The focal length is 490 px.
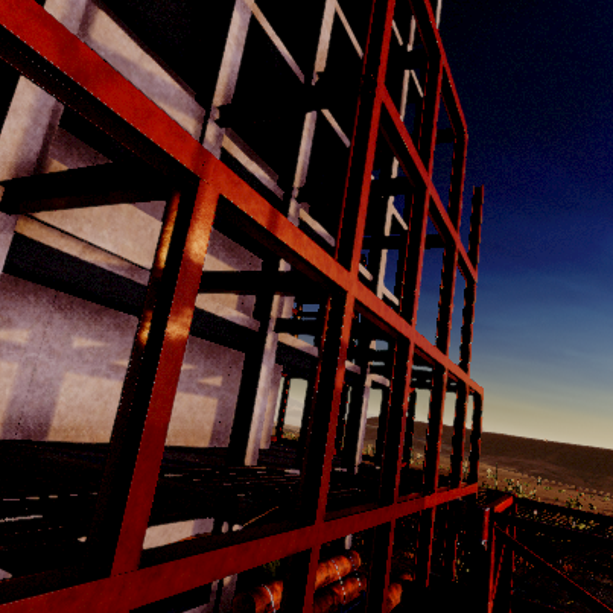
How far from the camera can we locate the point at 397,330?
10.9 metres

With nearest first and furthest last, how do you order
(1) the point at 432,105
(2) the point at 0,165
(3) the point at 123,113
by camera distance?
(3) the point at 123,113, (2) the point at 0,165, (1) the point at 432,105

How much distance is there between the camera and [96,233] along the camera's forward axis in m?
8.44

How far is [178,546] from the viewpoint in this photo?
531 cm

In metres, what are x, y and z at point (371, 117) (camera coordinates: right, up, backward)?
(1.19, 3.50, -8.97)

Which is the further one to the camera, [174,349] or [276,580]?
[276,580]

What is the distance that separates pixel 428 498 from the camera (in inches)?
541

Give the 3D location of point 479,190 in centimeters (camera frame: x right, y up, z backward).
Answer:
(714, 483, -2045)

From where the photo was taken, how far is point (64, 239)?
8045 millimetres

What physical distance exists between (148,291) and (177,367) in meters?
0.81

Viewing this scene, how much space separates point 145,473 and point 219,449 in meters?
14.0

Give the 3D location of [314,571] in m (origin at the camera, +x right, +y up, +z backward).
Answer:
(0.10, -4.00, -7.52)

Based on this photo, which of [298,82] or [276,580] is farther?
[298,82]

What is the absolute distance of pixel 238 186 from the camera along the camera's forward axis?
5390 millimetres

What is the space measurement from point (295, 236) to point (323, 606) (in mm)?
11581

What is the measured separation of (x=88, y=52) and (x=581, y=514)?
7372 millimetres

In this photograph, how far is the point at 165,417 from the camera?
14.9ft

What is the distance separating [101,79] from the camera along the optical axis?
3.72 meters

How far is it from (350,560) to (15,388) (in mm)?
11606

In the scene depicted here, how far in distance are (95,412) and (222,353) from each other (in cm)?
583

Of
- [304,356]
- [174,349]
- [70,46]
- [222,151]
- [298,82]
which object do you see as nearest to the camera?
[70,46]

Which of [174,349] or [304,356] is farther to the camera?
[304,356]

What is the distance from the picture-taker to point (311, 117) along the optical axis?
15087 mm
